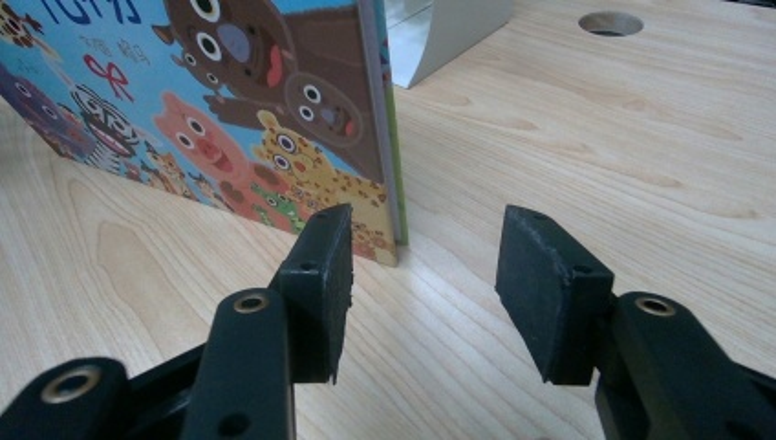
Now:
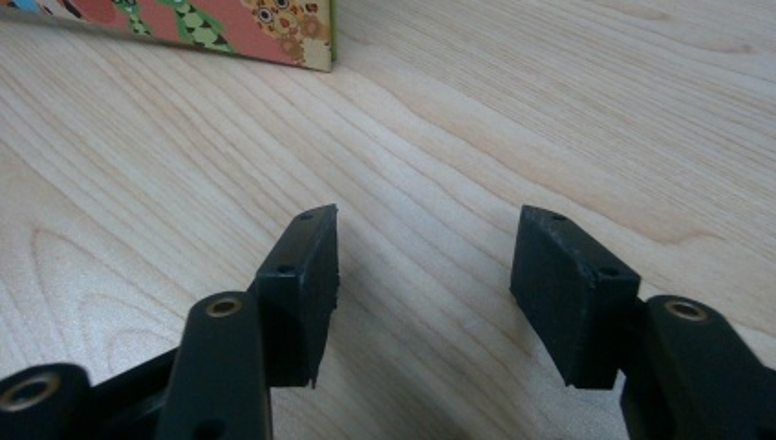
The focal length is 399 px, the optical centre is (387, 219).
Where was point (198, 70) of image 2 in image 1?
hidden
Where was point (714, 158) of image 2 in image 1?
[730, 317]
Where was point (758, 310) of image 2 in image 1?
out of view
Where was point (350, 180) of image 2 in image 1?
[429, 333]
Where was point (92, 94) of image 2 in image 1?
[236, 255]
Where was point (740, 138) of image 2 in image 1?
[752, 299]
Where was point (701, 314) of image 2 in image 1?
on the gripper
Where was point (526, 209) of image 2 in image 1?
on the gripper
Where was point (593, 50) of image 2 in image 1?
[619, 215]
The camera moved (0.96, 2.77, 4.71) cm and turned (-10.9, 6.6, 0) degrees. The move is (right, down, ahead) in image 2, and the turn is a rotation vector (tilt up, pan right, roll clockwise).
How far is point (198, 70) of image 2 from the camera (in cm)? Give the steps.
Match in image 1: hidden, so can't triangulate
Depth ≈ 15.6 cm
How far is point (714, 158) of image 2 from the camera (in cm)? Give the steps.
Match in image 1: (730, 317)
Lens distortion: small
Without the rotation = (730, 317) rotated by (10.9, -6.6, 0) degrees = (650, 234)
Parallax in y = 234 − 158 = 76 px
Pixels from centre = 234 − 219 = 15 px
Depth = (focal length × move down − pixels from centre × move ahead) / parallax = (399 × 2.77 − 15 × 4.71) / 76 = (1105.23 − 70.65) / 76 = 1034.58 / 76 = 13.6 cm
